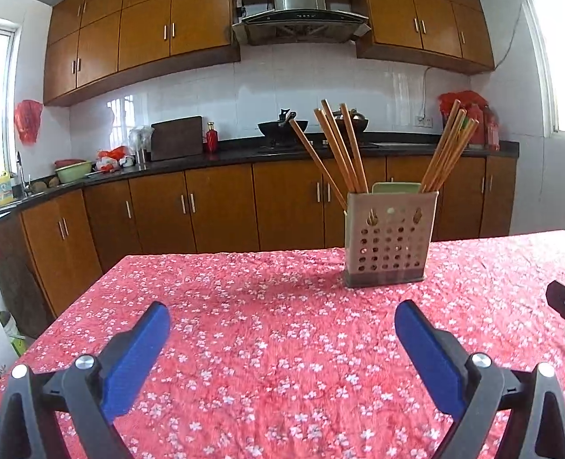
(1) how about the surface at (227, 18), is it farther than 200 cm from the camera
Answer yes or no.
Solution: no
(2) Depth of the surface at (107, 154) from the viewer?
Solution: I'd say 176.3 cm.
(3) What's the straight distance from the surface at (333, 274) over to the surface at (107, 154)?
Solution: approx 208.0 cm
